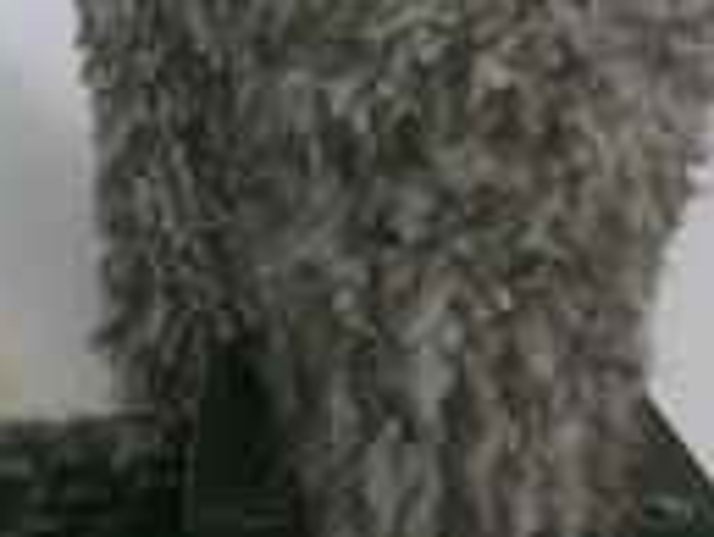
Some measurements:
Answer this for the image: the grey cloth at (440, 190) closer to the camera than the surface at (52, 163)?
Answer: yes
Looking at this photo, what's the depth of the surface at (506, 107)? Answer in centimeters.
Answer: 8 cm
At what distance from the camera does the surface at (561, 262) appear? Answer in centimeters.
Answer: 8 cm
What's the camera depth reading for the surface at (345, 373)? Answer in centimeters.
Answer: 8 cm
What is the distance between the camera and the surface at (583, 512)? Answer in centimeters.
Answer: 7 cm
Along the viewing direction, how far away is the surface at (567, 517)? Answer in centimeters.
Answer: 7 cm
